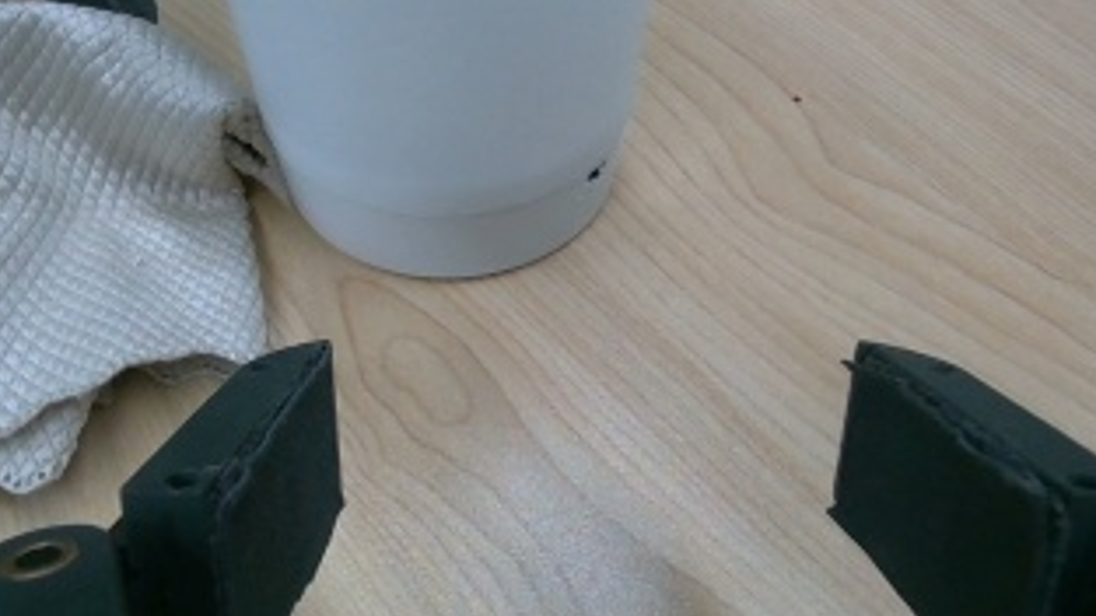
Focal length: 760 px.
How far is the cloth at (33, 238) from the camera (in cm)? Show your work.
Real size ≈ 9.4 cm
Edge pixels: (33, 1), (33, 488)
Apparent size = 488 - 1 = 487 px
Distance = focal length * real size / apparent size = 760 * 9.4 / 487 = 14.7 cm
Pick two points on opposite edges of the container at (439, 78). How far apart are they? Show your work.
Real size ≈ 7.6 cm
Edge pixels: (257, 99), (632, 99)
Apparent size = 632 - 257 = 375 px
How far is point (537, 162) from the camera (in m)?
0.151
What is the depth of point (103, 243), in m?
0.160
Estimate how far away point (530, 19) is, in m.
0.124
